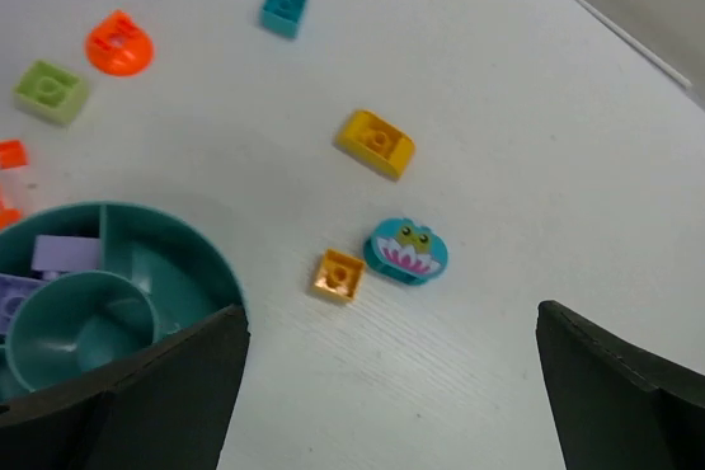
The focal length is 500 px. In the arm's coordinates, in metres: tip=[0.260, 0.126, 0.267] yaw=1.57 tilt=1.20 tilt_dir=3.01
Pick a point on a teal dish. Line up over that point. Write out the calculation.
Teal dish: pixel (161, 277)
Spot straight below the gripper: (302, 372)
Gap right in the picture ~ -0.099 m
Gap up in the picture ~ 0.058 m
Picture right, in the arm's axes = (cos(yaw), sin(yaw)) = (cos(1.57), sin(1.57)) = (0.001, 1.000)
Picture up, in the arm's axes = (-sin(yaw), cos(yaw)) = (-1.000, 0.001)
Move = gap right * picture right + gap up * picture up = -0.099 * (0.001, 1.000) + 0.058 * (-1.000, 0.001) = (-0.058, -0.099) m
Goal = tip + move = (0.260, 0.126) + (-0.058, -0.099) = (0.202, 0.027) m
Distance to move = sqrt((-0.058)**2 + (-0.099)**2) = 0.115 m
Lined up already (within 0.02 m)? 0.115 >= 0.02, so no
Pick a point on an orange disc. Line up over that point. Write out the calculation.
Orange disc: pixel (117, 46)
Spot straight below the gripper: (302, 372)
Gap right in the picture ~ -0.154 m
Gap up in the picture ~ 0.236 m
Picture right, in the arm's axes = (cos(yaw), sin(yaw)) = (cos(1.57), sin(1.57)) = (0.001, 1.000)
Picture up, in the arm's axes = (-sin(yaw), cos(yaw)) = (-1.000, 0.001)
Move = gap right * picture right + gap up * picture up = -0.154 * (0.001, 1.000) + 0.236 * (-1.000, 0.001) = (-0.236, -0.154) m
Goal = tip + move = (0.260, 0.126) + (-0.236, -0.154) = (0.024, -0.028) m
Distance to move = sqrt((-0.236)**2 + (-0.154)**2) = 0.282 m
Lined up already (within 0.02 m)? 0.282 >= 0.02, so no
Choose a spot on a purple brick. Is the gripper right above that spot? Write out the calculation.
Purple brick: pixel (57, 253)
Spot straight below the gripper: (302, 372)
Gap right in the picture ~ -0.143 m
Gap up in the picture ~ 0.054 m
Picture right, in the arm's axes = (cos(yaw), sin(yaw)) = (cos(1.57), sin(1.57)) = (0.001, 1.000)
Picture up, in the arm's axes = (-sin(yaw), cos(yaw)) = (-1.000, 0.001)
Move = gap right * picture right + gap up * picture up = -0.143 * (0.001, 1.000) + 0.054 * (-1.000, 0.001) = (-0.054, -0.143) m
Goal = tip + move = (0.260, 0.126) + (-0.054, -0.143) = (0.206, -0.017) m
Distance to move = sqrt((-0.054)**2 + (-0.143)**2) = 0.153 m
Lined up (within 0.02 m)? 0.153 >= 0.02, so no
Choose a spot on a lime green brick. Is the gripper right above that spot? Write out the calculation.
Lime green brick: pixel (48, 90)
Spot straight below the gripper: (302, 372)
Gap right in the picture ~ -0.191 m
Gap up in the picture ~ 0.189 m
Picture right, in the arm's axes = (cos(yaw), sin(yaw)) = (cos(1.57), sin(1.57)) = (0.001, 1.000)
Picture up, in the arm's axes = (-sin(yaw), cos(yaw)) = (-1.000, 0.001)
Move = gap right * picture right + gap up * picture up = -0.191 * (0.001, 1.000) + 0.189 * (-1.000, 0.001) = (-0.189, -0.191) m
Goal = tip + move = (0.260, 0.126) + (-0.189, -0.191) = (0.071, -0.065) m
Distance to move = sqrt((-0.189)**2 + (-0.191)**2) = 0.269 m
Lined up (within 0.02 m)? 0.269 >= 0.02, so no
